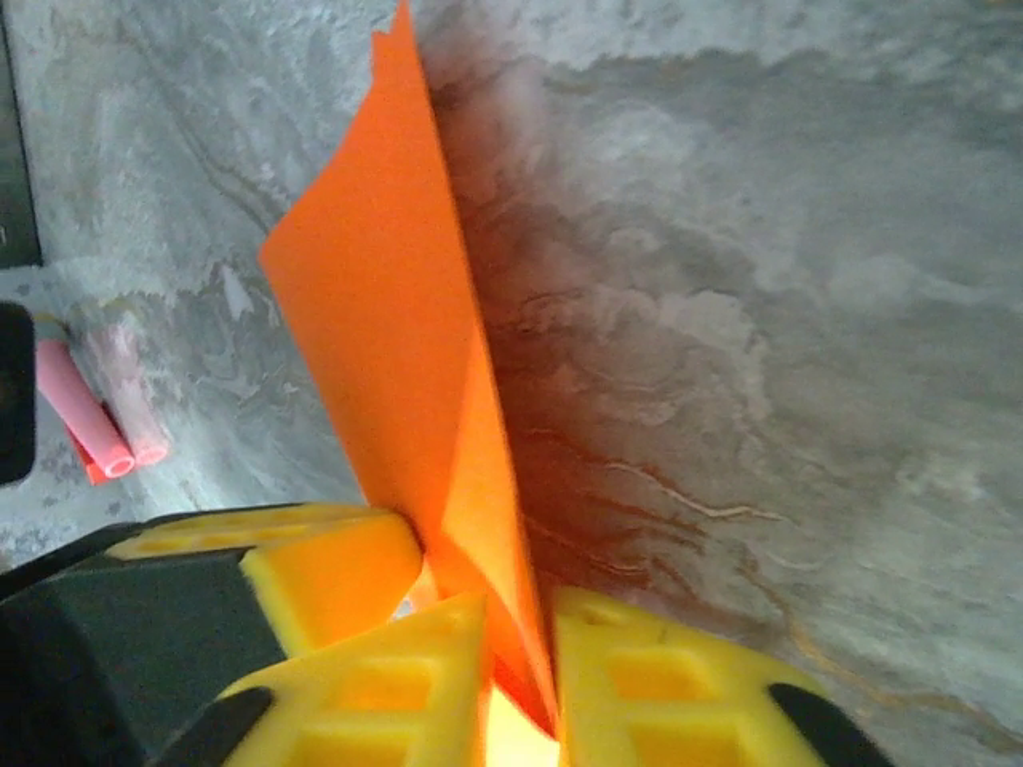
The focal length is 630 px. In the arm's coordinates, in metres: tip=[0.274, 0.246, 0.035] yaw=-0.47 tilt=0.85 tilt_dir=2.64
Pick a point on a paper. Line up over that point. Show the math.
Paper: pixel (402, 320)
Going straight down, the gripper lands at: (608, 560)
Error right in the picture ≈ -0.050 m
Error up in the picture ≈ 0.033 m
Picture right, in the arm's axes = (cos(yaw), sin(yaw)) = (cos(-0.47), sin(-0.47)) = (0.892, -0.453)
Picture up, in the arm's axes = (-sin(yaw), cos(yaw)) = (0.453, 0.892)
Move = error right * picture right + error up * picture up = -0.050 * (0.892, -0.453) + 0.033 * (0.453, 0.892) = (-0.030, 0.052) m
Goal = tip + move = (0.274, 0.246) + (-0.030, 0.052) = (0.244, 0.298) m
Distance to move = sqrt((-0.030)^2 + 0.052^2) = 0.060 m
Lined up to begin with (within 0.02 m)? 0.060 >= 0.02, so no
